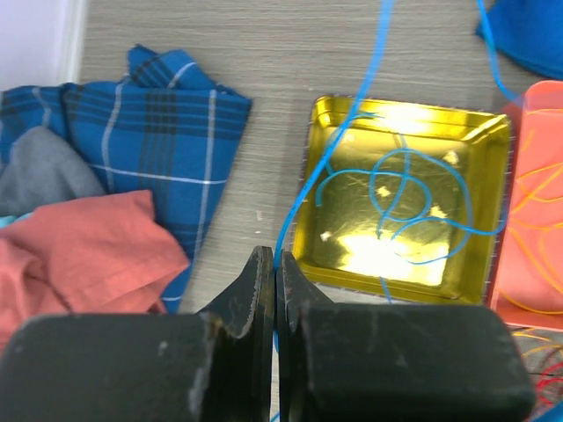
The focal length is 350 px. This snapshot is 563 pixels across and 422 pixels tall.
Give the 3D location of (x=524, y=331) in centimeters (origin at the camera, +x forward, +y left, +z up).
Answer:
(32.3, -22.9, -11.3)

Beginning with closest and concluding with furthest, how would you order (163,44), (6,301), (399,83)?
(6,301) → (399,83) → (163,44)

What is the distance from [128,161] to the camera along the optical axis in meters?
0.341

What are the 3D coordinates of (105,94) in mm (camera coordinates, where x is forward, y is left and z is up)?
(354, 183, 122)

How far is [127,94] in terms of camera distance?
0.349 m

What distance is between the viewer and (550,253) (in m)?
0.322

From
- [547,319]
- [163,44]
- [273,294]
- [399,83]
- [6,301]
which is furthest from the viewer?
[163,44]

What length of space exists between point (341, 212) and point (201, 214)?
0.143 m

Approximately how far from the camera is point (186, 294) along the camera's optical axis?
0.382 meters

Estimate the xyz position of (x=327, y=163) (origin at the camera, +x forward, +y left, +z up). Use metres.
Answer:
(0.355, -0.047, 0.051)

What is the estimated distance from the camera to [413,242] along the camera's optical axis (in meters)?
0.342

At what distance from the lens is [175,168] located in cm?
34.1

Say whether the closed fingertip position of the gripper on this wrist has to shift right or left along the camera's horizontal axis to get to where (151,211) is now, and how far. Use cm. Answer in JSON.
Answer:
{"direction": "left", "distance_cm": 12.1}

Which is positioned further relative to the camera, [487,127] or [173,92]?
[173,92]

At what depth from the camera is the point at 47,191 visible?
13.43 inches

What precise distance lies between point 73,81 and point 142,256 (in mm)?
255

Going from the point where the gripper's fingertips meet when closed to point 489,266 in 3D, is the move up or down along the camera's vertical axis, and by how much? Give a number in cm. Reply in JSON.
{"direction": "down", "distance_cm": 2.7}

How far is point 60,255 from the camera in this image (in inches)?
11.33

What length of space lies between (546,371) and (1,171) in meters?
0.585

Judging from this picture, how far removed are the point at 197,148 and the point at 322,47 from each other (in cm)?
17.0

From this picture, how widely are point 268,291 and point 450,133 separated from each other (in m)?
0.308

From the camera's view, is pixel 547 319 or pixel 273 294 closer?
pixel 273 294

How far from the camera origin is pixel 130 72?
1.210 feet

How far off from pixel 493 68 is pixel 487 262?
0.193 metres

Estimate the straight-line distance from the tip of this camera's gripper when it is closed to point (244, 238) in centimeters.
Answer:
22.6

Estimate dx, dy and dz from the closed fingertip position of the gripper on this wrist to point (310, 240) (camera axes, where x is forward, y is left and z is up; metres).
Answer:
(0.205, -0.033, -0.010)

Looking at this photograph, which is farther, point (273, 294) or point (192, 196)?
point (192, 196)
